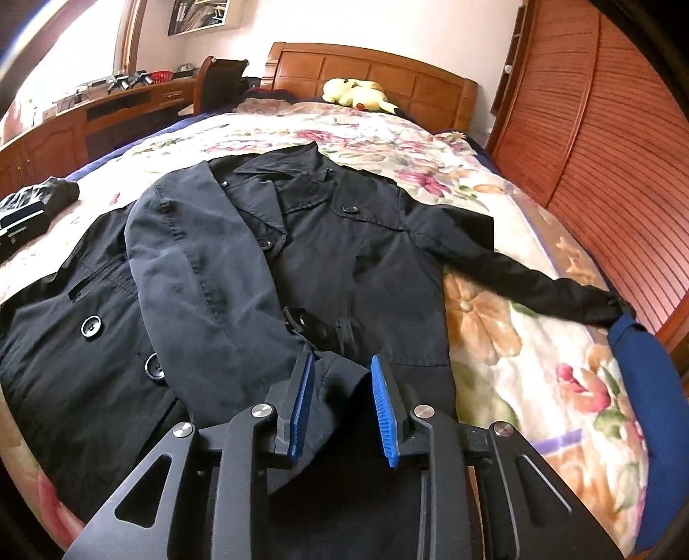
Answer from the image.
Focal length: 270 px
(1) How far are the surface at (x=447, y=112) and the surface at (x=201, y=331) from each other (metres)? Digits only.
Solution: 1.912
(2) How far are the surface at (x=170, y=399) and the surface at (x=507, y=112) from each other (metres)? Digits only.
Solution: 1.776
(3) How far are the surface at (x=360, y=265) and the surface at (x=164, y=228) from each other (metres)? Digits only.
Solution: 0.268
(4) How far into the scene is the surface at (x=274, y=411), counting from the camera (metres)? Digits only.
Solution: 0.075
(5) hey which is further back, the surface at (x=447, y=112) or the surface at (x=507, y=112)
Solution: surface at (x=447, y=112)
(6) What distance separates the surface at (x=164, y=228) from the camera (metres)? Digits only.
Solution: 0.287
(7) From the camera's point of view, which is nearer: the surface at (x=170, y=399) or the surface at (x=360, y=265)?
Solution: surface at (x=170, y=399)
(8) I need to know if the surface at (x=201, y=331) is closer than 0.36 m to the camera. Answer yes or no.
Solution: Yes
